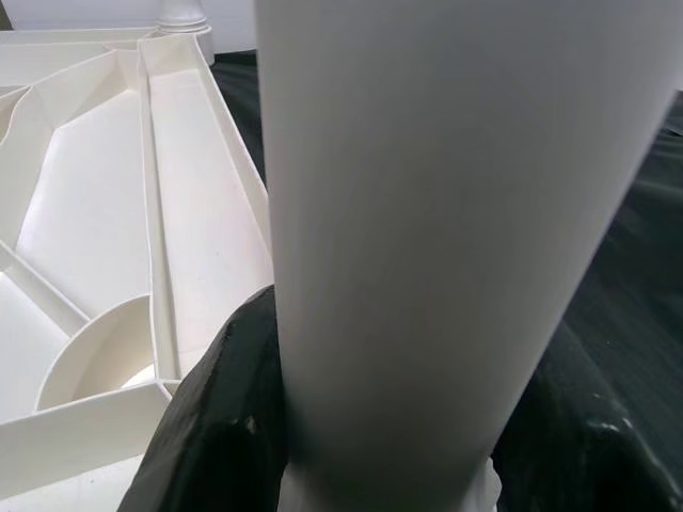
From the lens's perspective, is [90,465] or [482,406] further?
[90,465]

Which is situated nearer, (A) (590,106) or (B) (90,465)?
(A) (590,106)

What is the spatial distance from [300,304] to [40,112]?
0.335 m

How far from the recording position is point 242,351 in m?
0.063

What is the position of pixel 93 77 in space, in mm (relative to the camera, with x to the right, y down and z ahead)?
(-196, -137, 338)

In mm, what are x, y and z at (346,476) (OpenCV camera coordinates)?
(1, 34, 64)

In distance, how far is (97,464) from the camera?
0.105 m

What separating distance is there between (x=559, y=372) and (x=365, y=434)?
2.7cm

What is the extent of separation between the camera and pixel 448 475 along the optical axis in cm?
6.2

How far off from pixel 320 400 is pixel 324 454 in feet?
0.037

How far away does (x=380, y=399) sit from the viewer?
0.055 m

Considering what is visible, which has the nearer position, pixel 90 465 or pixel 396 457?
pixel 396 457

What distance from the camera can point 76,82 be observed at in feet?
1.083

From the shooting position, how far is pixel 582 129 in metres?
0.046

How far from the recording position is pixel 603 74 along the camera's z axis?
0.142 ft

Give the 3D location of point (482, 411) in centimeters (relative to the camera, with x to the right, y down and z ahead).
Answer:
(1.8, 2.1, 5.6)

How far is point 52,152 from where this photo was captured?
27.9 centimetres

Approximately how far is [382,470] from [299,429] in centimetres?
1.3

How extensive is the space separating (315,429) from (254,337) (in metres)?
0.016

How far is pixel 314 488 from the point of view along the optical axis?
69 mm

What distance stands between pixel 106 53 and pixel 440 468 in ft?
1.375
